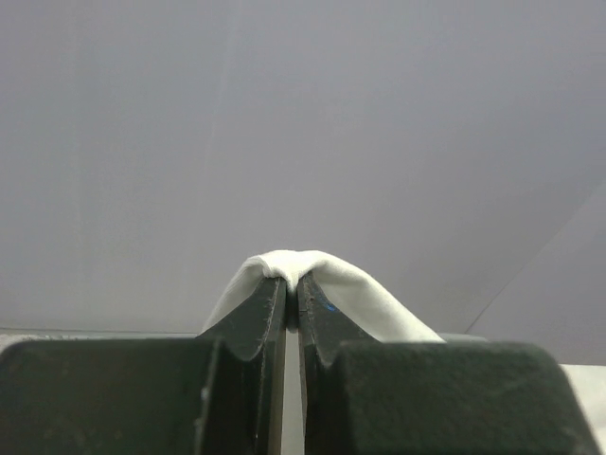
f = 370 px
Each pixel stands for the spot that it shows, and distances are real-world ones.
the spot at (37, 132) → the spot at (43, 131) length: 8 mm
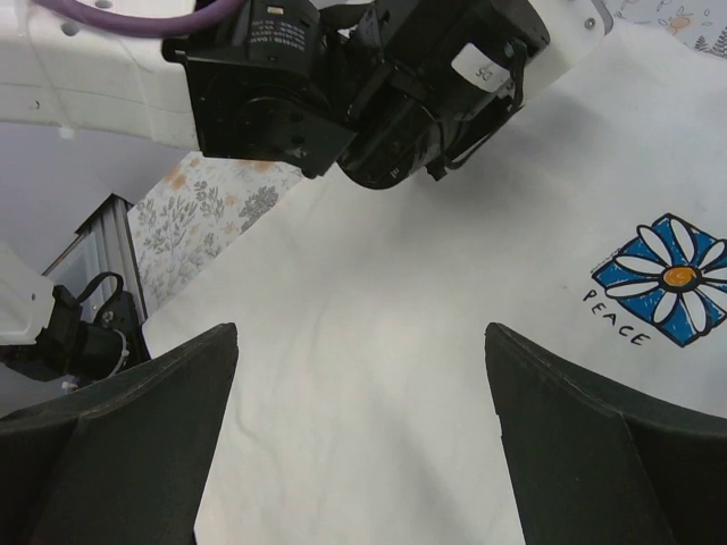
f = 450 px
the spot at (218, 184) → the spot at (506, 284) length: 420 mm
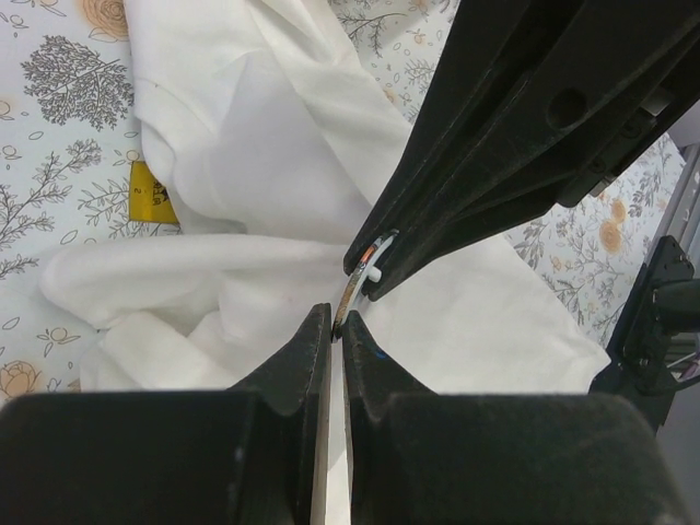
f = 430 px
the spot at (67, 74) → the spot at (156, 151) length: 71 mm
